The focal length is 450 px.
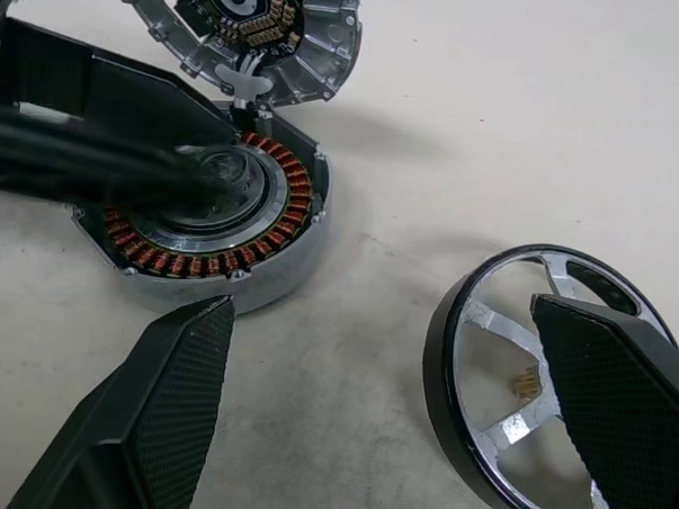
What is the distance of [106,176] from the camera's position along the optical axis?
0.414 ft

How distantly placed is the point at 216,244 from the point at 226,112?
0.067 metres

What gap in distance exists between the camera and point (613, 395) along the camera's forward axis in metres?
0.074

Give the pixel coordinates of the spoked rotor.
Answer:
(546, 382)

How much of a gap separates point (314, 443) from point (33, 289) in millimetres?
117

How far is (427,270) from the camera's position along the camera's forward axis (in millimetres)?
175

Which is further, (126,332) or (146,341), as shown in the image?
(126,332)

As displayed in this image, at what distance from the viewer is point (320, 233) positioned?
0.158 m

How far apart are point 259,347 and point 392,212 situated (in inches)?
3.14

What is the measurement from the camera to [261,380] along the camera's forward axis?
0.484 ft

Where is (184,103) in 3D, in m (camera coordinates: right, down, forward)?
(-0.057, -0.056, 0.164)

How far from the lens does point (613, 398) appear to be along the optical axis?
0.074 m

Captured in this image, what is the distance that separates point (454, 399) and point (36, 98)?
167mm

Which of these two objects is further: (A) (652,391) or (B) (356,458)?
(B) (356,458)

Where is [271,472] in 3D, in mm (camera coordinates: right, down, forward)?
(-20, 66, 133)

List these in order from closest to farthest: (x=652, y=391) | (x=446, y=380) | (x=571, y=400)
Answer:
(x=652, y=391), (x=571, y=400), (x=446, y=380)

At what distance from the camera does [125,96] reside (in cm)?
15.9

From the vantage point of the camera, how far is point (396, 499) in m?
0.130

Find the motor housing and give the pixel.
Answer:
(220,219)
